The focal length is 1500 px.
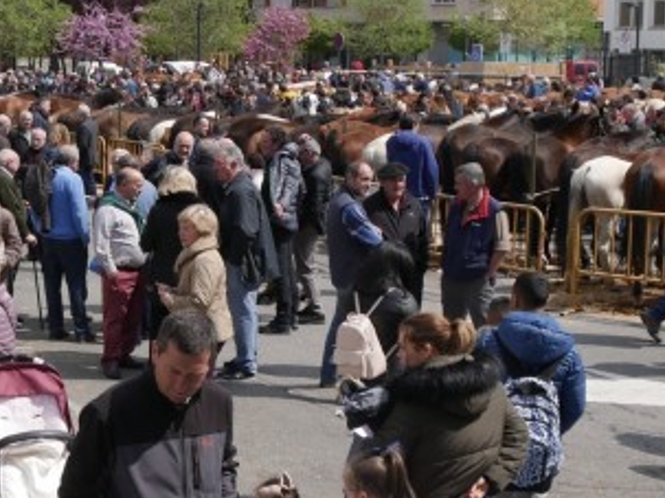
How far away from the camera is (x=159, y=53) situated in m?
71.6

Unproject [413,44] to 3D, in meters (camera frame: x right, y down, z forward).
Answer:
(4.01, -10.31, 77.27)

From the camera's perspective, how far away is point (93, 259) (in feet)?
40.3

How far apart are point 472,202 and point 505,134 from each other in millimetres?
8713

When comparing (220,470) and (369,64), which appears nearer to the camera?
(220,470)

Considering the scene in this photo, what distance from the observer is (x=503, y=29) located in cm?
7213

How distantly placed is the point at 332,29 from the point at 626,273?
62.5m

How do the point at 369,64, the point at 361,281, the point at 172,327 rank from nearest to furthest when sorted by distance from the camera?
the point at 172,327, the point at 361,281, the point at 369,64

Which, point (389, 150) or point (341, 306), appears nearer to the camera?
point (341, 306)

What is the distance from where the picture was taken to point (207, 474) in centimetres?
525

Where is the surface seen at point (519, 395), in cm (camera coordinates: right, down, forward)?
(83, 67, 692)

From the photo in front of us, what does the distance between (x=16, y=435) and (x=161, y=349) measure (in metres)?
2.25

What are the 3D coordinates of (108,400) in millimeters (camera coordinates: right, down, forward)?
(-778, 529, 5172)

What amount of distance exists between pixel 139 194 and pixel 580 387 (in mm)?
6035

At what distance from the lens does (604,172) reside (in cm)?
1736

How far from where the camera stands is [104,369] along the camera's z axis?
1220 centimetres

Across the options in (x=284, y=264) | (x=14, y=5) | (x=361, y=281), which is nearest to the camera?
(x=361, y=281)

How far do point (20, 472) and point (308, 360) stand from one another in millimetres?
6280

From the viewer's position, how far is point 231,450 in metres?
5.56

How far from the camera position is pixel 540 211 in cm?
1722

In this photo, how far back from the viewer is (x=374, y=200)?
11.6 meters

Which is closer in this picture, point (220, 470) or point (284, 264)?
point (220, 470)

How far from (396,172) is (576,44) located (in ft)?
219
